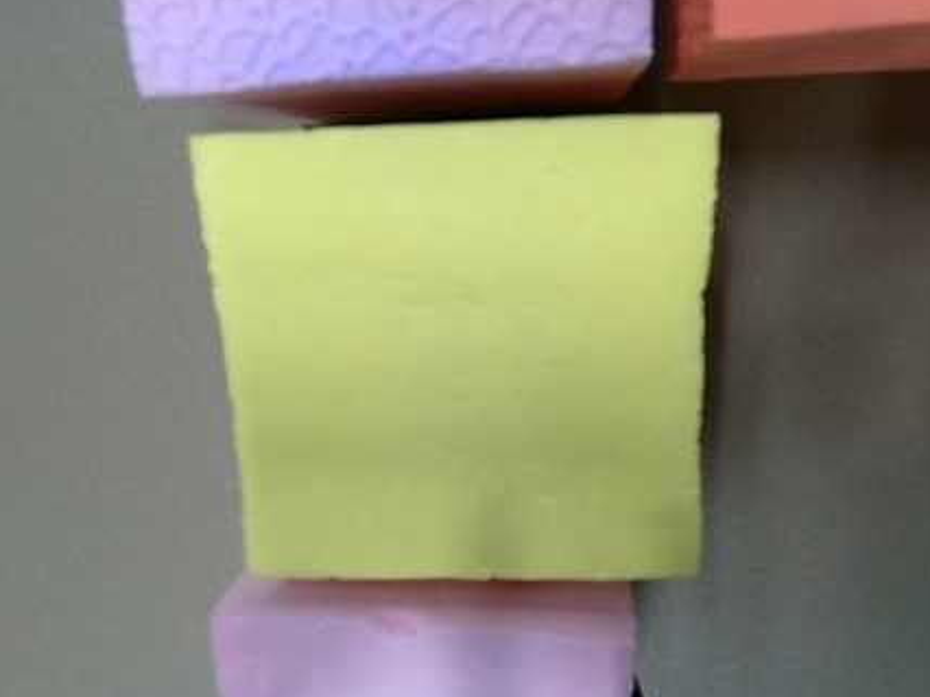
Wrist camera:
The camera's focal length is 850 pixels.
Question: What distance is the yellow block at (459,306) from the camera at?
Answer: Approx. 10.4 centimeters.

Question: Is the yellow block at (459,306) small enough across to fit a 8.8 centimeters opening?
Answer: Yes.

